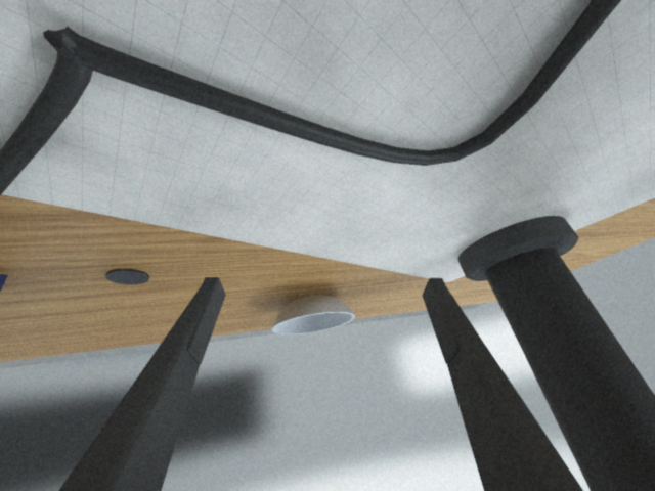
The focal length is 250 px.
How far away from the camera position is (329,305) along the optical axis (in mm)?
249

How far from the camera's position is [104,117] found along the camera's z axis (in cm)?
8.2

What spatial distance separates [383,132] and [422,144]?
0.022 meters

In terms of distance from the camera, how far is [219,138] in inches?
3.75

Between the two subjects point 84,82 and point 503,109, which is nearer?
point 84,82

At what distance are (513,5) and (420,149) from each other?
0.050 metres

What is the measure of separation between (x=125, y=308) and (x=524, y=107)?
0.299m

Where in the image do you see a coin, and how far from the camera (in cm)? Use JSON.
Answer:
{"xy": [127, 276], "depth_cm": 17.0}

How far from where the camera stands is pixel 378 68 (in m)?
0.083

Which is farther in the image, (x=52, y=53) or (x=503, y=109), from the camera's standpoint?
(x=503, y=109)

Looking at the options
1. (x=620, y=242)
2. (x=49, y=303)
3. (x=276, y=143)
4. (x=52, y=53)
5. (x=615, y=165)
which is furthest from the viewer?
(x=620, y=242)

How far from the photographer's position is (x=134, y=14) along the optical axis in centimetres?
6.3

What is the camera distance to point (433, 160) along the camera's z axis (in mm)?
115

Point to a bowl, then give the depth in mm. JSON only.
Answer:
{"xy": [312, 321], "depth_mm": 317}

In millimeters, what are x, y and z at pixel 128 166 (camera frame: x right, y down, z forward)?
(-77, -31, 99)

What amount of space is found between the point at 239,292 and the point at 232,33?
0.653 ft

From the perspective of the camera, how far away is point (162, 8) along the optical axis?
62 millimetres

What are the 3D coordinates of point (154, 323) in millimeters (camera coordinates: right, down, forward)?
(-183, 83, 269)

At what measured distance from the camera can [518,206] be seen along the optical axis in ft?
0.589
